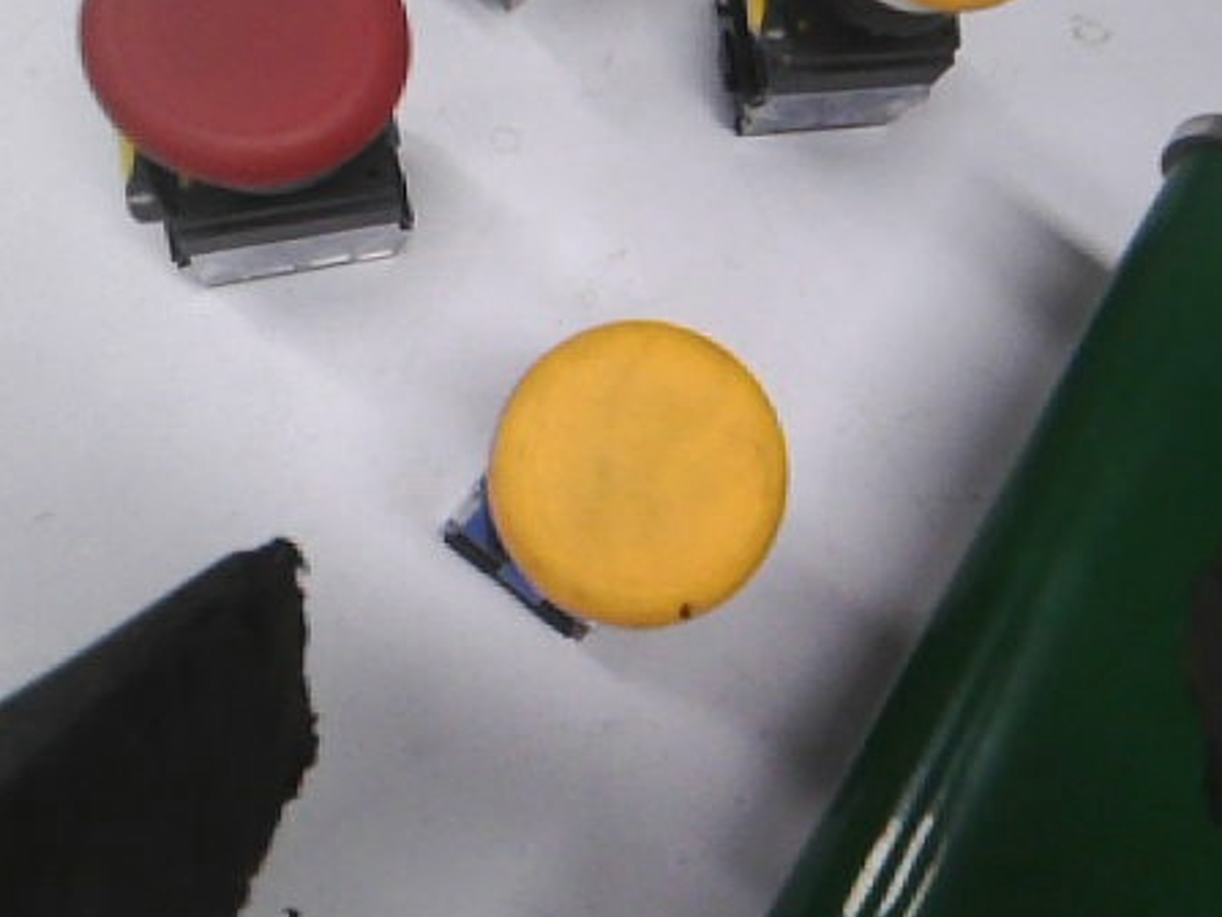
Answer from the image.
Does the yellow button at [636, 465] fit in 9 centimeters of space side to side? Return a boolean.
true
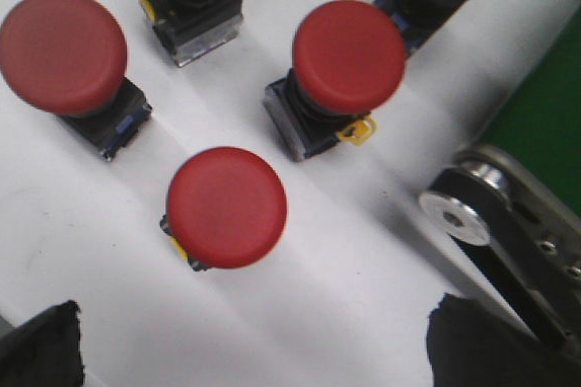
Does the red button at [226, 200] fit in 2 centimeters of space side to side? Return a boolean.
false
